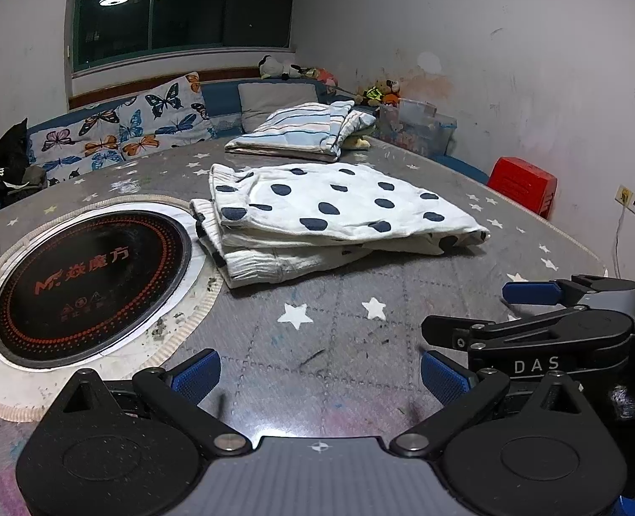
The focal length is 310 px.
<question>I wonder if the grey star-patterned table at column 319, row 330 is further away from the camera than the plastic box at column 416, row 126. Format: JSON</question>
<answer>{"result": false}</answer>
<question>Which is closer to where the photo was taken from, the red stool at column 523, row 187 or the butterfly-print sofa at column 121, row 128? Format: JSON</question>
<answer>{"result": "red stool"}</answer>
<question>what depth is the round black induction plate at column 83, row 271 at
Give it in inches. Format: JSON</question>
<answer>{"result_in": 9.2}</answer>
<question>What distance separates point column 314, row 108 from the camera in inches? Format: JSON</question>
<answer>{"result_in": 22.2}</answer>
